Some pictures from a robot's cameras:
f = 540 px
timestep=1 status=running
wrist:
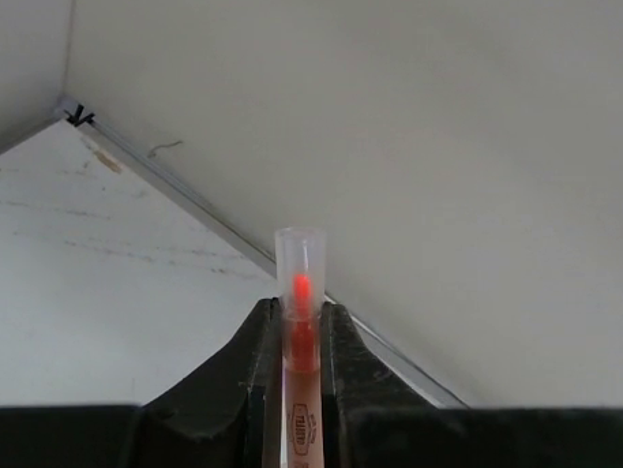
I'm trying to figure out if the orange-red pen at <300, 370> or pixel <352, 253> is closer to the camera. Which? orange-red pen at <300, 370>
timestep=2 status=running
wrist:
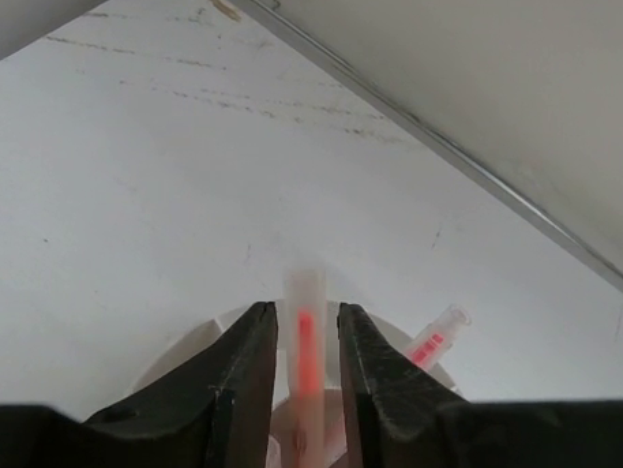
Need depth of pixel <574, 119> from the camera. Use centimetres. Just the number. 36.4
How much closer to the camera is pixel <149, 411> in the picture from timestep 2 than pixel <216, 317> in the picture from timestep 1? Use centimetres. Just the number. 38.6
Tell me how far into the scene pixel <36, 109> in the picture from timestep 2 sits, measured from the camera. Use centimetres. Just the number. 34.1
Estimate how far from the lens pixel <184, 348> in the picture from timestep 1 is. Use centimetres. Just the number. 42.9
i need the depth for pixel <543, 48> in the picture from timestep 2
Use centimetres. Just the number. 34.6
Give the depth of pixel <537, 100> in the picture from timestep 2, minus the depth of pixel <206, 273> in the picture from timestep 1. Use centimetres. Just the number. -10.9
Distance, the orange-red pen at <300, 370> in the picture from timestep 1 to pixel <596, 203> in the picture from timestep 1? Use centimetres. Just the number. 33.3
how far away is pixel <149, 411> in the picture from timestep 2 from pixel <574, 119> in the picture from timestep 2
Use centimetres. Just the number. 37.0
